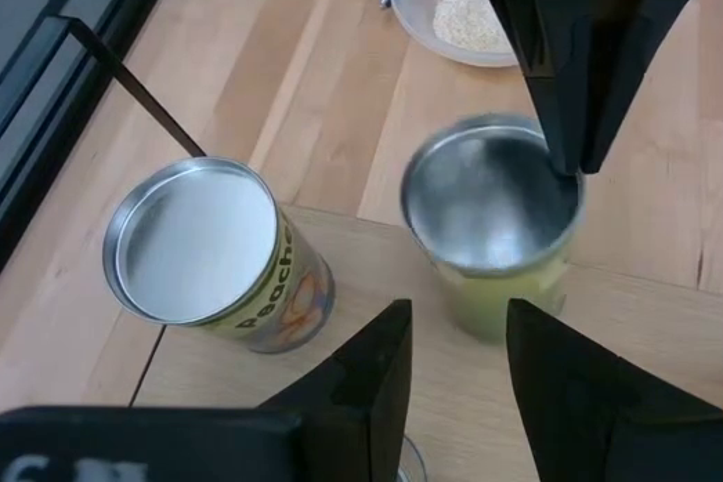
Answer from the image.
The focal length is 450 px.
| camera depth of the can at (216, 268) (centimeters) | 16.9 |
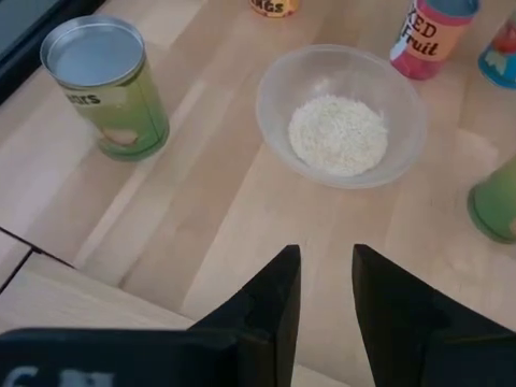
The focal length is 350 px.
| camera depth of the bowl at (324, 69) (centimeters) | 35.3 |
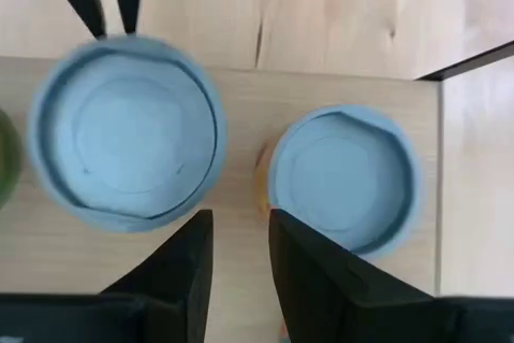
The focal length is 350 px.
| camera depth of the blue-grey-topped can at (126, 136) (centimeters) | 11.9 |
